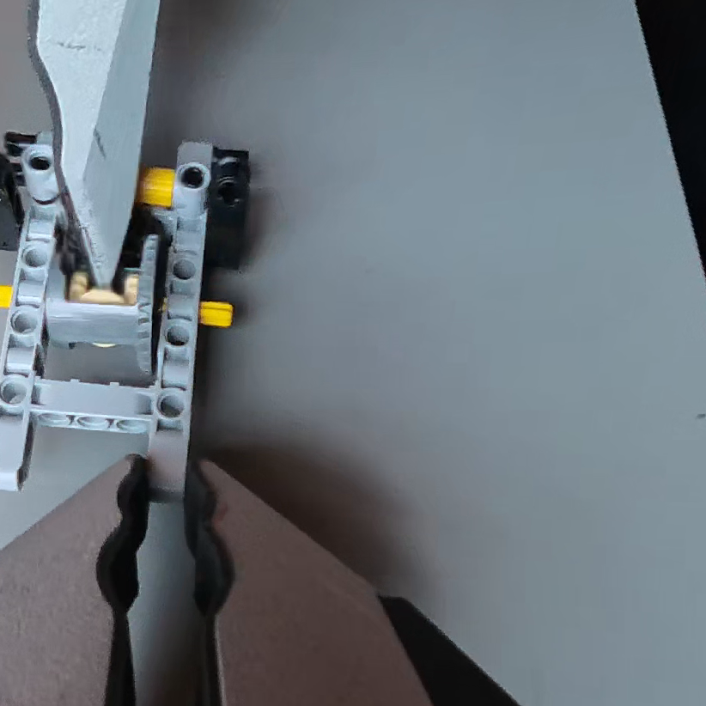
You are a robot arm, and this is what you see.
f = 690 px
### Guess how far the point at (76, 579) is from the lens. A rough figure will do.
Looks like 9 cm.

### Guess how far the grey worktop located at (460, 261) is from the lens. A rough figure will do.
Looks like 18 cm.

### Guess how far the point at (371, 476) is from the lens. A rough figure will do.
Looks like 15 cm.

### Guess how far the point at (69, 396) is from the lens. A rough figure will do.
Looks like 13 cm.

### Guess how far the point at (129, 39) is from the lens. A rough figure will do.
Looks like 13 cm.

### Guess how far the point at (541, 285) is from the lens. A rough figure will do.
Looks like 18 cm.

